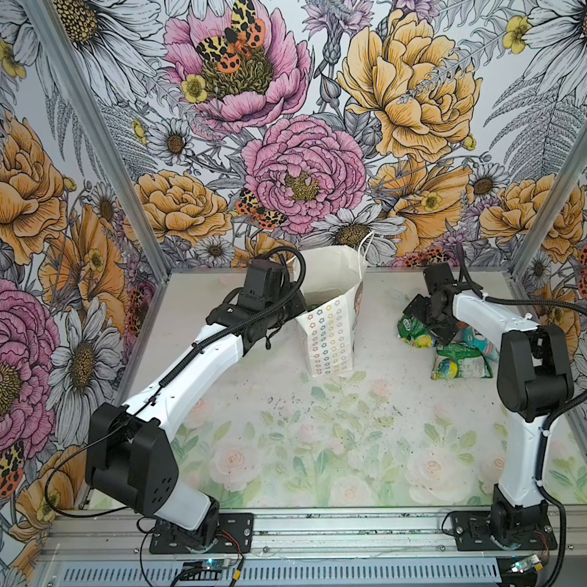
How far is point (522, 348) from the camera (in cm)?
56.2
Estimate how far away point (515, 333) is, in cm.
57.9
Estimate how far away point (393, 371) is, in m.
1.002
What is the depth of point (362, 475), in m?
0.829
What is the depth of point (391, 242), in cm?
119.8
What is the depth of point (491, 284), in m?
1.247
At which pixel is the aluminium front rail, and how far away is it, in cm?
(294, 547), 74.7 cm
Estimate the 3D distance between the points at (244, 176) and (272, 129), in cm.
15.5
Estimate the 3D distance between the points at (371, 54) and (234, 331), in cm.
67.4
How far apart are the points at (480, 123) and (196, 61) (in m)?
0.677
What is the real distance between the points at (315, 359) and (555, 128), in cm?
82.6
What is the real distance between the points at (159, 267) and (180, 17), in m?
0.712
